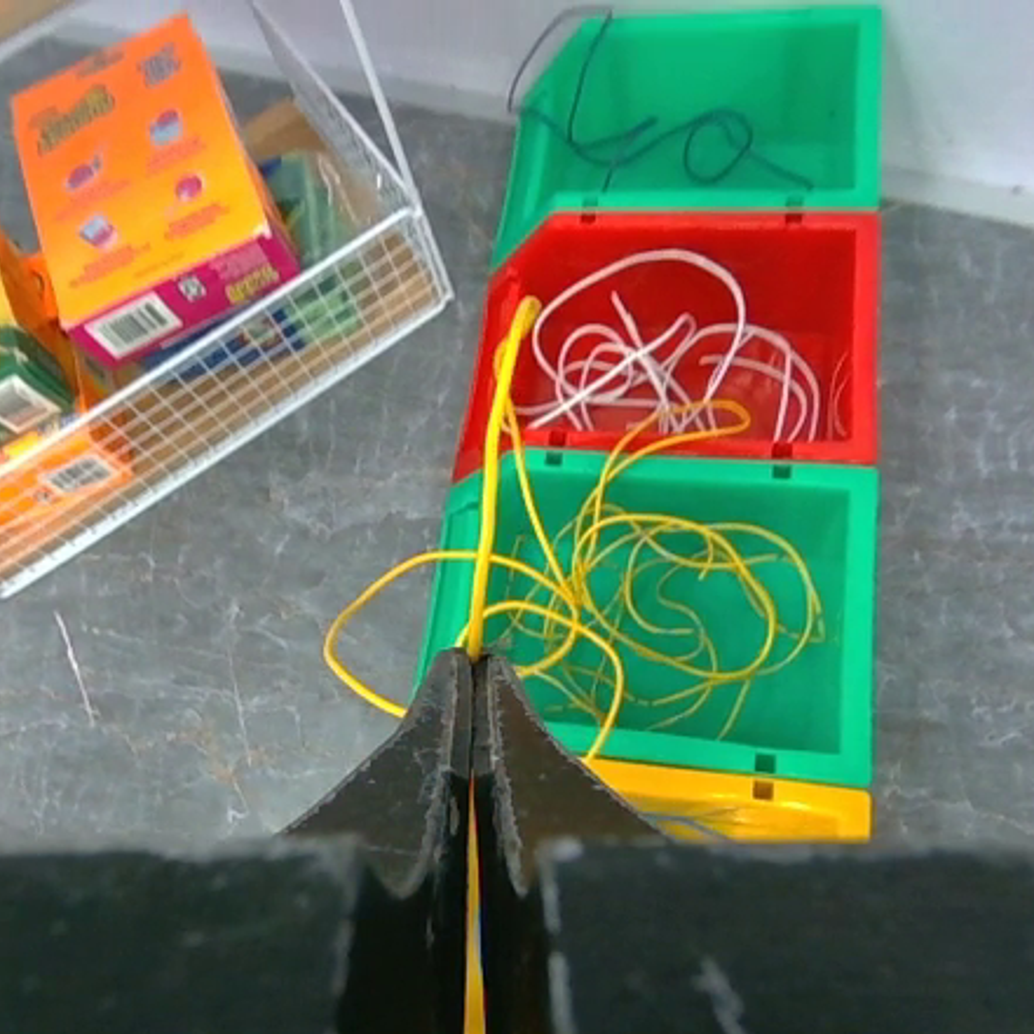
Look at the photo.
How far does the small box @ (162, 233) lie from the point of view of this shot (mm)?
The depth is 405 mm.
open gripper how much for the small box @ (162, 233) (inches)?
It's about 4.0 in across.
